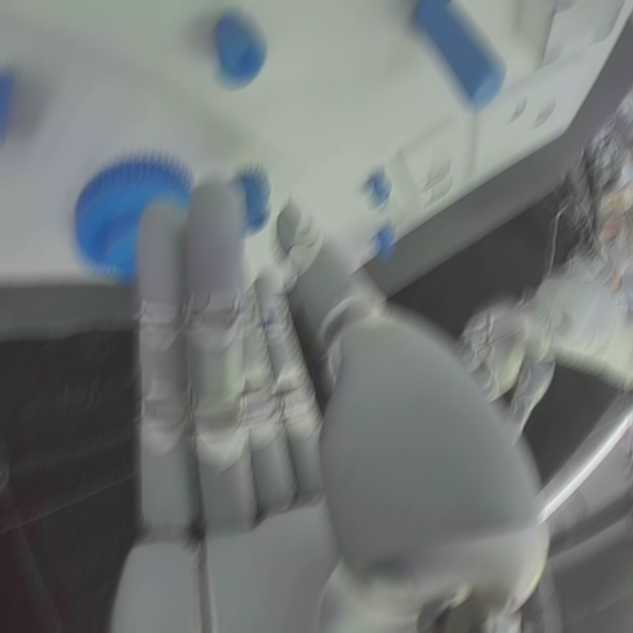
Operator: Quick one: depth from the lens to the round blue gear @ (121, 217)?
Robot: Approx. 9.6 cm
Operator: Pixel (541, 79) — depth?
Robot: Approx. 13.0 cm
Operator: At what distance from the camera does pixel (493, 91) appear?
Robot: Approx. 6.9 cm
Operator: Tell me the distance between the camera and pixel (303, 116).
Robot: Approx. 10.7 cm
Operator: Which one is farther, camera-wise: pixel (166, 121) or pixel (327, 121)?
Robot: Pixel (327, 121)
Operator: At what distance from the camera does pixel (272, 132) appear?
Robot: Approx. 10.8 cm
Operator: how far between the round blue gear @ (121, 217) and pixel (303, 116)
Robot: Approx. 8.4 cm
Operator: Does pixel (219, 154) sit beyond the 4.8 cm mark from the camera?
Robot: Yes
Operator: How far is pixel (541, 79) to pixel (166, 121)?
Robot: Approx. 24.0 cm
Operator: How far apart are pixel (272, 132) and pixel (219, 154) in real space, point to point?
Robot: Approx. 2.8 cm
